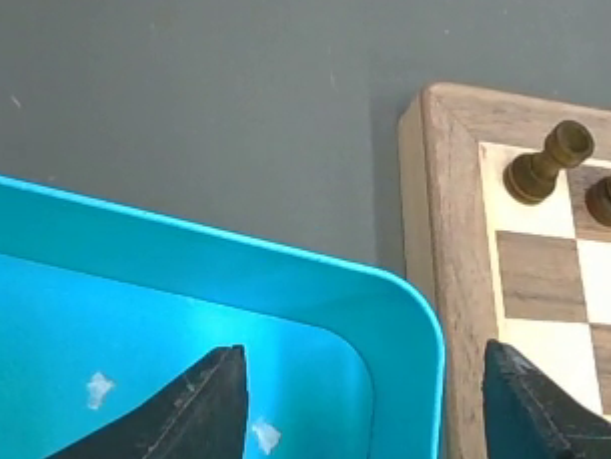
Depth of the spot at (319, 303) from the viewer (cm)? About 22.4 centimeters.
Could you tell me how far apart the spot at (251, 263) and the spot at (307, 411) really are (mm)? About 59 millimeters.
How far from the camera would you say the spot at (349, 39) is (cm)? About 29.8 centimeters.
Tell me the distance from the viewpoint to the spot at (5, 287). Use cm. About 22.7 centimeters.
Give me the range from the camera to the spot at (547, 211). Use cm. About 26.0 centimeters.
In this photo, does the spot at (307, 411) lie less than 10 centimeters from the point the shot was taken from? No.
